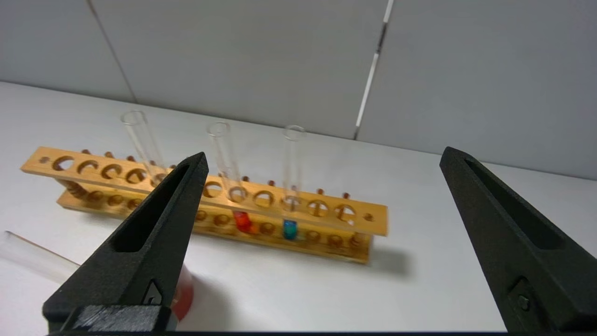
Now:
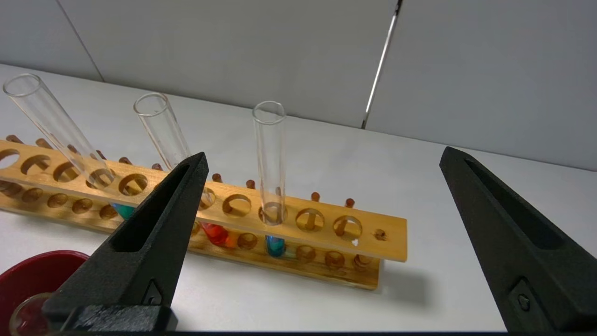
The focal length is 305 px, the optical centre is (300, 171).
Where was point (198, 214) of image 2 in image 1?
[238, 206]
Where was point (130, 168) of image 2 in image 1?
hidden
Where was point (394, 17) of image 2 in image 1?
[376, 55]
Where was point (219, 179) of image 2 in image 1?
[247, 180]
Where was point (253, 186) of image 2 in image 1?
[273, 185]
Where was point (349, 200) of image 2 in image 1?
[345, 194]
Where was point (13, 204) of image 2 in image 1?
[81, 203]
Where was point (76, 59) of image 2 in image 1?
[116, 85]
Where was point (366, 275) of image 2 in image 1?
[359, 251]
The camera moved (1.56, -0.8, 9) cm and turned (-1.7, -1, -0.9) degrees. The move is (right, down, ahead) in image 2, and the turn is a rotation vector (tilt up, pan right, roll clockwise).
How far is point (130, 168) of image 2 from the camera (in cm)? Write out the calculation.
In image 1: hidden, so can't triangulate
Depth ≈ 25.7 cm
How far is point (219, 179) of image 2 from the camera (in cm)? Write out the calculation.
In image 1: (247, 180)
Lens distortion: small
Corrected for the turn = (247, 180) rotated by (1.7, 1, 0.9) degrees = (252, 170)
Shift in x = 252 - 219 = 33 px
Pixels from centre = 252 - 300 = -48 px
Depth = (focal length × move right - pixels from centre × move ahead) / shift = (305 × 1.56 - (-48) × 9) / 33 = (475.8 - (-432)) / 33 = 907.8 / 33 = 27.5 cm
